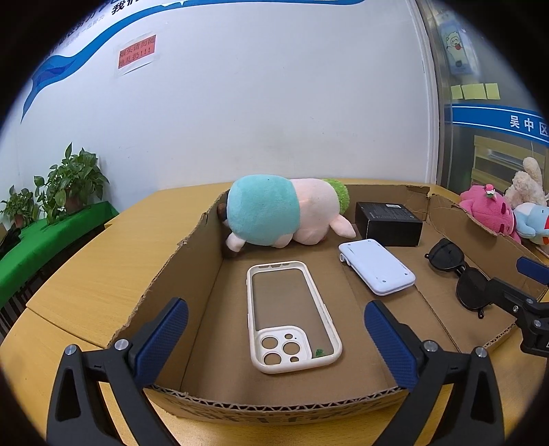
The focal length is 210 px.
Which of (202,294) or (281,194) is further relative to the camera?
(281,194)

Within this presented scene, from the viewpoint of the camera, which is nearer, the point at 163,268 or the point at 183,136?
the point at 163,268

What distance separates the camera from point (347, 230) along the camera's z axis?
30.2 cm

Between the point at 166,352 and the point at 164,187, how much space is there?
2.956ft

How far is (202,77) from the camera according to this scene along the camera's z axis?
617 millimetres

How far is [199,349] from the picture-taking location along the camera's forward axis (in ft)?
0.539

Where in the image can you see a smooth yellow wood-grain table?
(85, 274)

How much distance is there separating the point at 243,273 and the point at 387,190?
1.055 feet

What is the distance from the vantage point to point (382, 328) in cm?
8.4

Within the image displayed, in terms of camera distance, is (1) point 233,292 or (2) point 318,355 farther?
(1) point 233,292

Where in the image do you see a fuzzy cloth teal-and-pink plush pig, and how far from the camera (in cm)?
(275, 212), 27.2 cm

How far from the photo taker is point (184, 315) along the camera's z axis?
10.4 cm

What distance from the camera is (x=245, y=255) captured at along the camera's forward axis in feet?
1.007

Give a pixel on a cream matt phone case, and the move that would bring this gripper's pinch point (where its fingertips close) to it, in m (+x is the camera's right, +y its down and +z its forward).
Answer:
(291, 315), offset (0.016, 0.046, 0.072)

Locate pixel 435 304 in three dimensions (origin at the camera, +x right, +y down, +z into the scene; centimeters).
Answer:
(18.8, 8.1, 18.6)

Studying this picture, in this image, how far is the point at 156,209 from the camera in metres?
0.564

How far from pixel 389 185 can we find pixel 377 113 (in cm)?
53.8

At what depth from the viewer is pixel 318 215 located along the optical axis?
293 millimetres

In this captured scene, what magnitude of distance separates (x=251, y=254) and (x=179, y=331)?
21.7 centimetres

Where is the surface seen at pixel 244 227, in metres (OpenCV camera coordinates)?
(-0.043, -0.012, 0.279)
